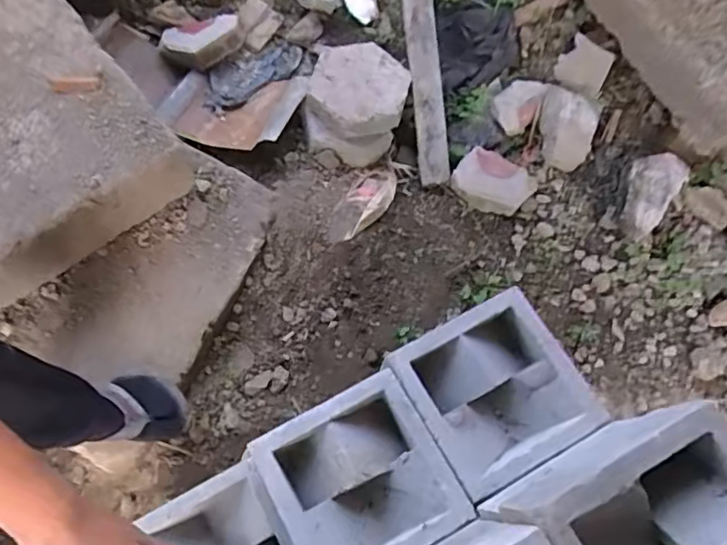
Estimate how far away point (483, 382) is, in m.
0.713
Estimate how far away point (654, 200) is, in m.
1.144
